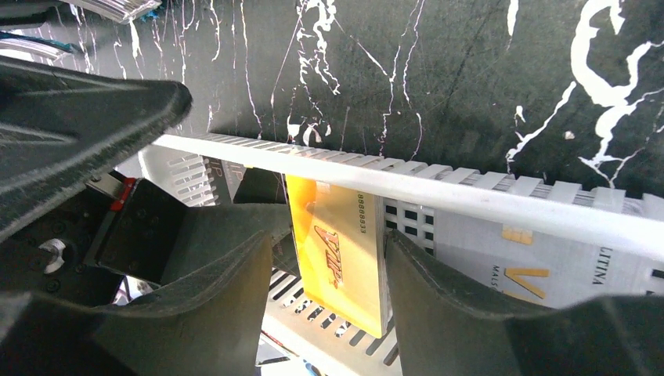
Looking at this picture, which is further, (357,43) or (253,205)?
(253,205)

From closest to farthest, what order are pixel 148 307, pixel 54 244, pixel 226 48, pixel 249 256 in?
pixel 148 307, pixel 249 256, pixel 54 244, pixel 226 48

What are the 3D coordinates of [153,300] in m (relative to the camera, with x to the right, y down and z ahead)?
(-0.038, 0.023, 0.071)

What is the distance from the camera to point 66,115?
0.109 m

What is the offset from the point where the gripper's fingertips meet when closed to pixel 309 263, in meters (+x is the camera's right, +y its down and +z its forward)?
(-0.010, 0.018, 0.028)

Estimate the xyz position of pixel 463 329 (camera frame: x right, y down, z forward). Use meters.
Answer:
(0.024, 0.026, 0.063)

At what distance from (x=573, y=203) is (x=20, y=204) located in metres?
0.150

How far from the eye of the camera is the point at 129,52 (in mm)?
272

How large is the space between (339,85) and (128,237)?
13.4 cm

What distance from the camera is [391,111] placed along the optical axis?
0.133 metres

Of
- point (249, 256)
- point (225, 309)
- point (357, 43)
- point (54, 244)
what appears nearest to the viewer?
point (225, 309)

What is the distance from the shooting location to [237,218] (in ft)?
0.643

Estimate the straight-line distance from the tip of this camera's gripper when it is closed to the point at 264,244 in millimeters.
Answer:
31

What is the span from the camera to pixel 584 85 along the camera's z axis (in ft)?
0.296

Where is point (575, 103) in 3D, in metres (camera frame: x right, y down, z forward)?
(0.067, -0.024, 0.093)

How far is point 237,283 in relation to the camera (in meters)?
0.094

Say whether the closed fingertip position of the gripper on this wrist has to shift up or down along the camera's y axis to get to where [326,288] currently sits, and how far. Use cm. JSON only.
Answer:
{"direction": "down", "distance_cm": 3.1}

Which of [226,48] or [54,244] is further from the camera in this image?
[226,48]

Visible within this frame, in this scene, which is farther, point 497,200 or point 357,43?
point 357,43

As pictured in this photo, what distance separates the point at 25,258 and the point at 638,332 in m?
0.186

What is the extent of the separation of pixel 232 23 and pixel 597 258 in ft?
0.605

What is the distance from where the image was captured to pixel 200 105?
0.227 metres

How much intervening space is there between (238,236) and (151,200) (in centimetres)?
5.3

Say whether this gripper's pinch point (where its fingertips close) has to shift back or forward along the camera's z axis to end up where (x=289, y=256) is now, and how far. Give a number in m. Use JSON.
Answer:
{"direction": "forward", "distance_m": 0.063}

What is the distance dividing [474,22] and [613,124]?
4.8cm

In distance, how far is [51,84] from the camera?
11.4cm

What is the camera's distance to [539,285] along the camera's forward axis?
0.110 m
